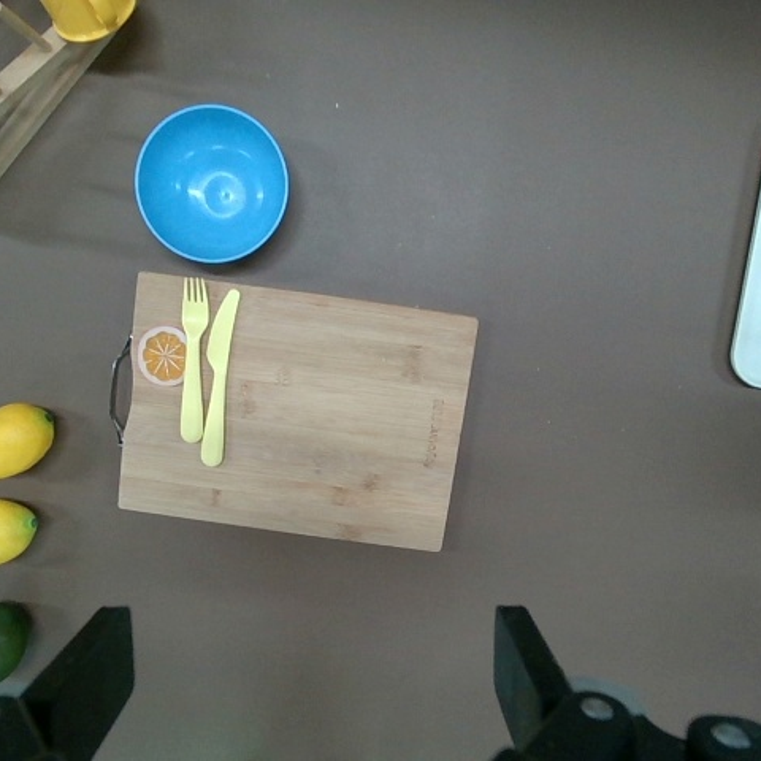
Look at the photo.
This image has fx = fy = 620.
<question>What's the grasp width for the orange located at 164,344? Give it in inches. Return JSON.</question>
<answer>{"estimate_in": 1.8}</answer>
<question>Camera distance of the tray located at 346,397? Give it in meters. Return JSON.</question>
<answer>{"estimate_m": 0.599}</answer>
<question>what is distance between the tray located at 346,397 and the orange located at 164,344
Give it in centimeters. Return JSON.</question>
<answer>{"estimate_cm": 18.2}</answer>
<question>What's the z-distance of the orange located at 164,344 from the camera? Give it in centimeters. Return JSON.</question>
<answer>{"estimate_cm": 58.8}</answer>
